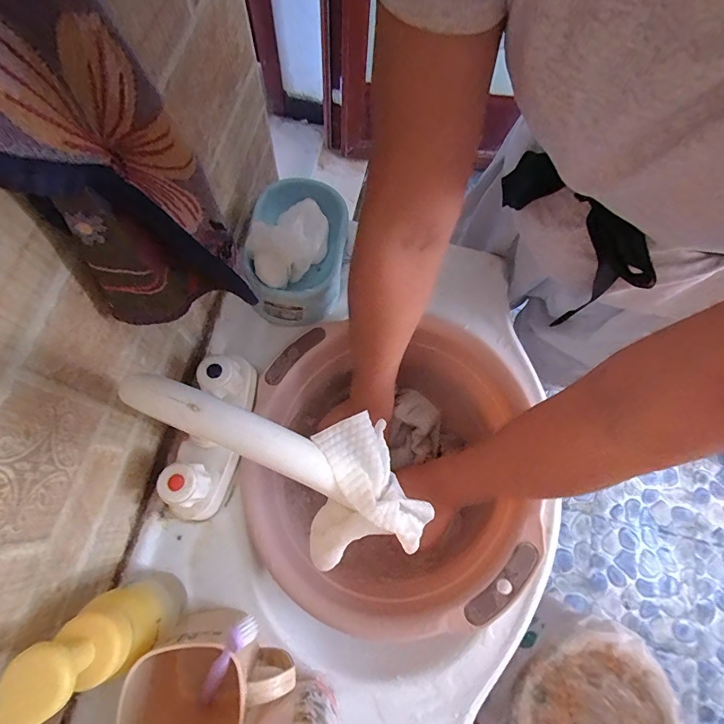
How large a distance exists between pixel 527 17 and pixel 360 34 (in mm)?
1133

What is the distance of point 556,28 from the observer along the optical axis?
0.637 feet

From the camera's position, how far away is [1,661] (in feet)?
0.886

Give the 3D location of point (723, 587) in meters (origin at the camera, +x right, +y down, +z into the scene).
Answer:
(1.000, 0.625, 1.136)

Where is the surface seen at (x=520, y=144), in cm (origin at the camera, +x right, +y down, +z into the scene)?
(16.7, -22.9, 43.3)

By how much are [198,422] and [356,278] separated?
0.701 feet

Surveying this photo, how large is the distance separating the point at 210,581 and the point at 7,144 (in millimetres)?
390

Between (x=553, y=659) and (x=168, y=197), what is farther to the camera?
(x=553, y=659)

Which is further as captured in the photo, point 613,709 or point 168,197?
point 613,709

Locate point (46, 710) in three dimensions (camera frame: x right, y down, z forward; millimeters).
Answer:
(-171, 190, 223)

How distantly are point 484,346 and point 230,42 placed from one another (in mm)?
409

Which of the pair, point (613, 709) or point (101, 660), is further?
point (613, 709)

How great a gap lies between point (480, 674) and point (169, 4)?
0.610m

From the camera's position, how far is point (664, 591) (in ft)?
3.708

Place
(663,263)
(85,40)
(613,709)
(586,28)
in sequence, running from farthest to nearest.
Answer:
(613,709) → (663,263) → (586,28) → (85,40)

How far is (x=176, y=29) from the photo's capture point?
0.302m

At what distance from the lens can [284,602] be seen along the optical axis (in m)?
0.417

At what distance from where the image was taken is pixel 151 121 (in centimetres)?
19.2

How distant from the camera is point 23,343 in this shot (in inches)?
9.09

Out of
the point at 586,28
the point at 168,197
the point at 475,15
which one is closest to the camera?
the point at 586,28

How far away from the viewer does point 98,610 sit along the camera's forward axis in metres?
0.293

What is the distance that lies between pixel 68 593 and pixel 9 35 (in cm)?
36.6

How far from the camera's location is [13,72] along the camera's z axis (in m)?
0.147
